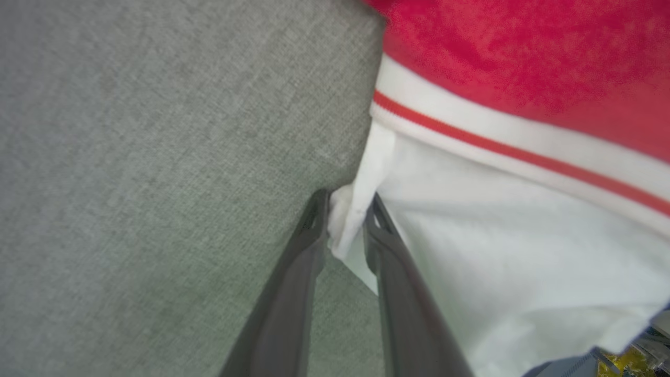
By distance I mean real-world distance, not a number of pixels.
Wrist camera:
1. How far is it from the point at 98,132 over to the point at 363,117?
85 mm
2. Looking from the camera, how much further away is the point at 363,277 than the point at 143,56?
21 mm
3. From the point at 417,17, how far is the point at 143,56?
83 mm
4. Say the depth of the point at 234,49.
76 mm
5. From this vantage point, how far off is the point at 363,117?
83 mm
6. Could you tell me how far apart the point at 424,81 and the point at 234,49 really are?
59 mm
